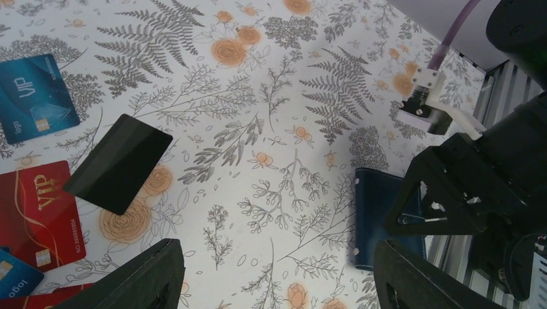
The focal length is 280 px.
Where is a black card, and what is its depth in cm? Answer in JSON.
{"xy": [119, 164], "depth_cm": 24.8}
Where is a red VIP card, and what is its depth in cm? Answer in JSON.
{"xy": [39, 209], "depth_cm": 21.8}
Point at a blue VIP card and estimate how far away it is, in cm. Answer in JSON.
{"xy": [35, 96], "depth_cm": 25.1}
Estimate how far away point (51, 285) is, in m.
0.202
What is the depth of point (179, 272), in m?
0.094
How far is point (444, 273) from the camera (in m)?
0.066
